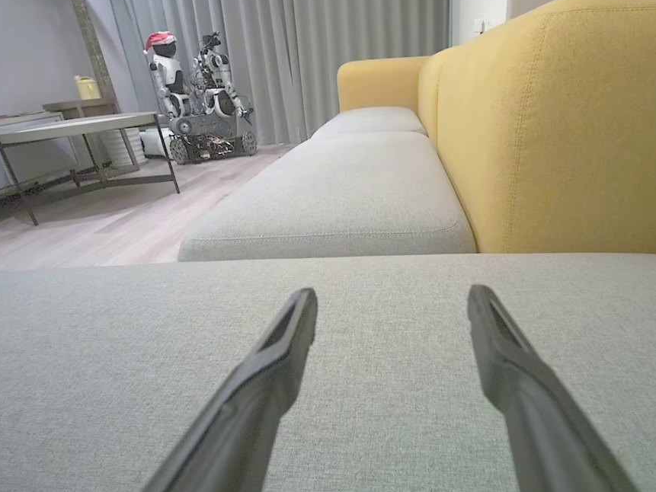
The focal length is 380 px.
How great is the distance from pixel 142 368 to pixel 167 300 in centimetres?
11.3

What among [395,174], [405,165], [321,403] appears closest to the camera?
[321,403]

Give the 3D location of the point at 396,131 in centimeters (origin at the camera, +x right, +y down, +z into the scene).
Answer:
(28.7, -47.8, 157.1)

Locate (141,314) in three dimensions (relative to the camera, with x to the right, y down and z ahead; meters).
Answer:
(-0.183, 0.069, 0.399)

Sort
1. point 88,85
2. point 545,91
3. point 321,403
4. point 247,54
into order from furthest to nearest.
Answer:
point 247,54
point 88,85
point 545,91
point 321,403

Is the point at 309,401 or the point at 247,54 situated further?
the point at 247,54

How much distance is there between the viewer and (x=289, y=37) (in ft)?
11.603

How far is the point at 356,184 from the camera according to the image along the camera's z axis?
2.663 ft

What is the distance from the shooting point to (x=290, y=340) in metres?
0.089

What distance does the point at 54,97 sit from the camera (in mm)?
3056

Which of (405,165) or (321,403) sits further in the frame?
(405,165)

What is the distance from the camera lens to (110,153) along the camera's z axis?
3231 millimetres

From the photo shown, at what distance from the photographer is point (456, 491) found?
7.28 inches

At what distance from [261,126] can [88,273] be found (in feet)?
11.669

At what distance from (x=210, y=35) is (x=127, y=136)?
42.23 inches

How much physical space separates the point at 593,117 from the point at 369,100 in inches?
98.84

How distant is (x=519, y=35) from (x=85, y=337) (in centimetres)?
65.0

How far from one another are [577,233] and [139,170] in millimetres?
3377

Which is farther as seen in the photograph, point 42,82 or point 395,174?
point 42,82

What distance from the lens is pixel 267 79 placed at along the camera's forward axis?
3710mm

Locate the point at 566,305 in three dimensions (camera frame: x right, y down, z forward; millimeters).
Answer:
(219, 54, 315)

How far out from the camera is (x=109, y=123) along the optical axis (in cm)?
205.7

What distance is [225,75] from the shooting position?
10.936ft
